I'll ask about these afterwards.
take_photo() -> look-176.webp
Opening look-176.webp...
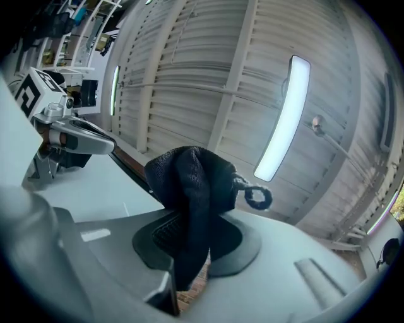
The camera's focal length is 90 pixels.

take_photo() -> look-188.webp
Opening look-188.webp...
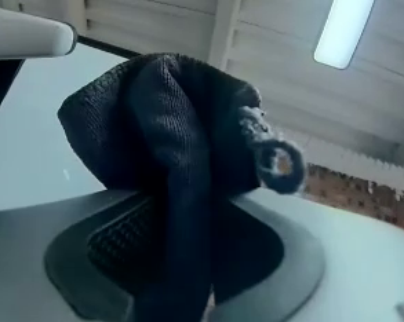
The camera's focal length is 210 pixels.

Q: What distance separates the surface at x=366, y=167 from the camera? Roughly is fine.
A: Depth: 49 inches.
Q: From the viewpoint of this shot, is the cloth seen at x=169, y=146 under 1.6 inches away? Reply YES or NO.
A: NO
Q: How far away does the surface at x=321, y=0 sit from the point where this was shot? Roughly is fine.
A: Around 32 inches.
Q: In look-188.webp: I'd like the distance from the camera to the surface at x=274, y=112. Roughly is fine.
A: It's 59 inches away.
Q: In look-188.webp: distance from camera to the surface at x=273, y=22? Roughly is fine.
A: It's about 39 inches away.
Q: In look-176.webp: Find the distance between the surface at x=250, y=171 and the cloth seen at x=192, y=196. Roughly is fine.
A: 48 inches or so.
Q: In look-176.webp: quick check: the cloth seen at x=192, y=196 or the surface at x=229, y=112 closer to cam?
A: The nearer one is the cloth seen at x=192, y=196.
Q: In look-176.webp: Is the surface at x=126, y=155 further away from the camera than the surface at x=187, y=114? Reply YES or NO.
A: YES
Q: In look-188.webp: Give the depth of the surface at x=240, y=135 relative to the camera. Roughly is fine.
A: 4 inches or so.
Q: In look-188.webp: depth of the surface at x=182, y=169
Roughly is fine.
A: 4 inches from the camera.
